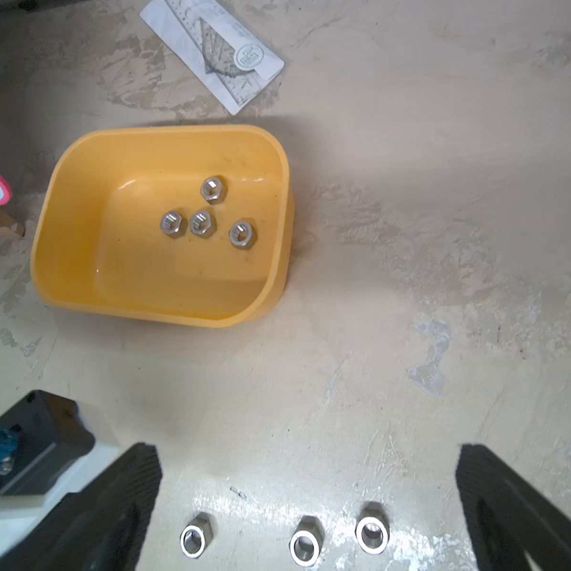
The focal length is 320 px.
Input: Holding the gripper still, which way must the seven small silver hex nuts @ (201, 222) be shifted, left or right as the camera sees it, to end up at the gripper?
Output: right
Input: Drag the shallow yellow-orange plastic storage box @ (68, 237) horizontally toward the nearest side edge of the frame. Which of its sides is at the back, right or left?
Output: right
